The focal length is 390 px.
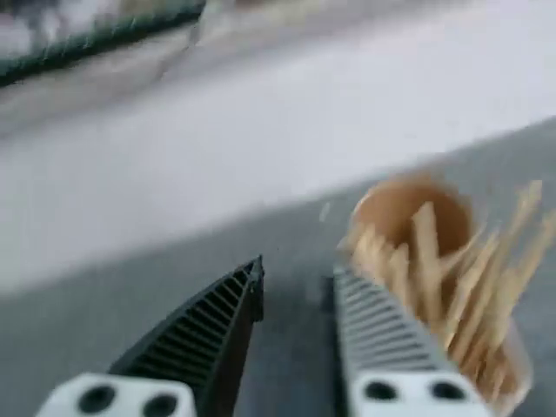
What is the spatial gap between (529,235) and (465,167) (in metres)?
0.136

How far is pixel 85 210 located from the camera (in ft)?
1.680

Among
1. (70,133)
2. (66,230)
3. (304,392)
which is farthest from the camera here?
(66,230)

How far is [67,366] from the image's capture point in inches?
17.46

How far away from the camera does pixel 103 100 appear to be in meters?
0.428

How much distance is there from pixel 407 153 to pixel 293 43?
0.225 metres

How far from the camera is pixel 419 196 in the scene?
268 millimetres

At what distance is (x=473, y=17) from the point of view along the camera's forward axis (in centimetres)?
45.3

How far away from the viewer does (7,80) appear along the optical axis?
1.273 feet

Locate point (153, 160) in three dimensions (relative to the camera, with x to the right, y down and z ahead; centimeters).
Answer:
(-15.3, -5.9, 48.5)

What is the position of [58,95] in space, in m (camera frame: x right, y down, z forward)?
(-0.223, -0.115, 0.402)

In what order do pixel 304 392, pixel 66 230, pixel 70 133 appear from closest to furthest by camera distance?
pixel 304 392 < pixel 70 133 < pixel 66 230

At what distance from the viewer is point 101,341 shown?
459mm

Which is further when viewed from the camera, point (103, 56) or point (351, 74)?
point (351, 74)

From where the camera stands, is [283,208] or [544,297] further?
[283,208]

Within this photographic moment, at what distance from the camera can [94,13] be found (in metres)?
0.399

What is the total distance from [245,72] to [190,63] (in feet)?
0.211

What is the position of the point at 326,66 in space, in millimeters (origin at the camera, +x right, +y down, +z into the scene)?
(56, -163, 453)

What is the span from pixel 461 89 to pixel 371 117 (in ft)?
0.391

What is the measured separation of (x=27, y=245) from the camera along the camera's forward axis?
53.0 cm

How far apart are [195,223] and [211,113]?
0.544 feet

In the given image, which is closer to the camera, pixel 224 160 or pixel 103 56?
pixel 103 56

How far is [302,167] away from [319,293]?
17.9 cm
